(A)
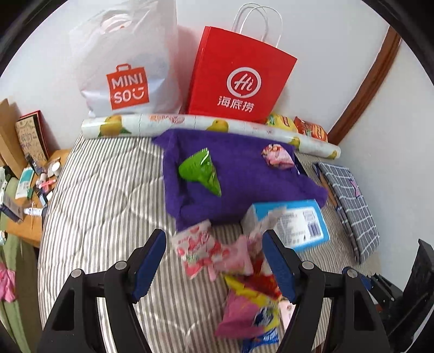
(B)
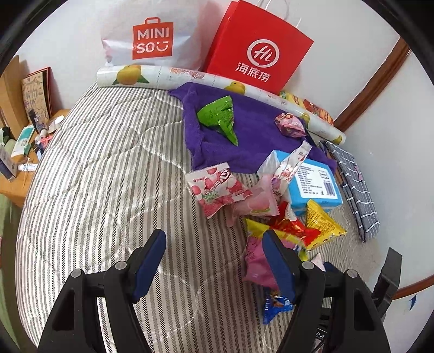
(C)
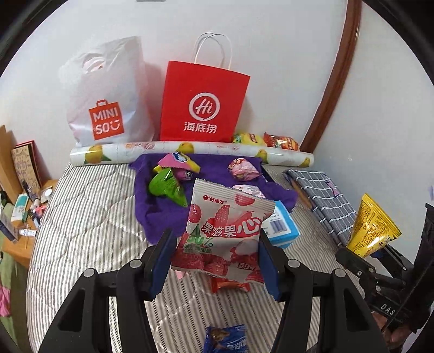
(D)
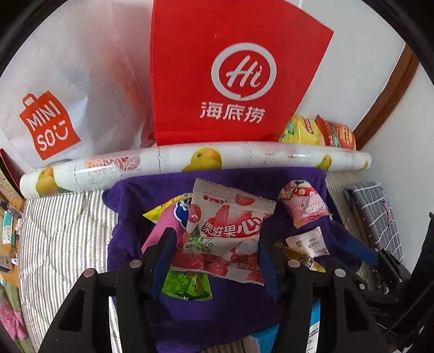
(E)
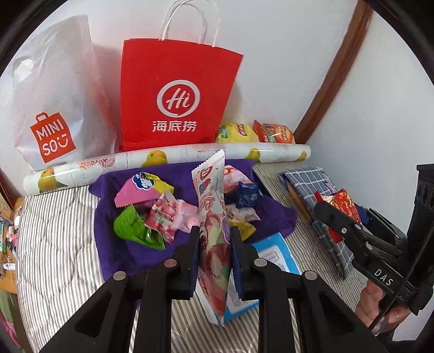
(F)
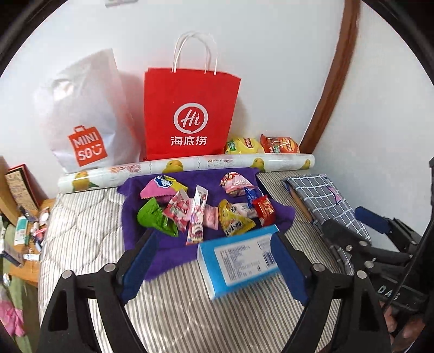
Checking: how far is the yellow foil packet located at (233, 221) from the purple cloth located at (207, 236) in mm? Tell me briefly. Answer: Just about 60 mm.
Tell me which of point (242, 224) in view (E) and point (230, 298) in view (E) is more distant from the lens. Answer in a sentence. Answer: Point (242, 224) in view (E) is the more distant one.
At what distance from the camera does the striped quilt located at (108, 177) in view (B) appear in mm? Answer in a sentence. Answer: The depth is 185 mm.
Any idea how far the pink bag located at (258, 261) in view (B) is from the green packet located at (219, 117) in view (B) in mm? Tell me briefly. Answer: Just about 218 mm.
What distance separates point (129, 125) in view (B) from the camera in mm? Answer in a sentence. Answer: I'd say 242 mm.
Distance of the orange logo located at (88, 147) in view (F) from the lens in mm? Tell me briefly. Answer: Depth: 305 mm.
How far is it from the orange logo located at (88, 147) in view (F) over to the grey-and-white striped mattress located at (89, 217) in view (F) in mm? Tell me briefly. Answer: About 163 mm, straight-line.
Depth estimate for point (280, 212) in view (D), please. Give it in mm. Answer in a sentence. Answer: I'd say 240 mm.
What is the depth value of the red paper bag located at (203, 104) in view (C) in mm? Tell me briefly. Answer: 408 mm, roughly.
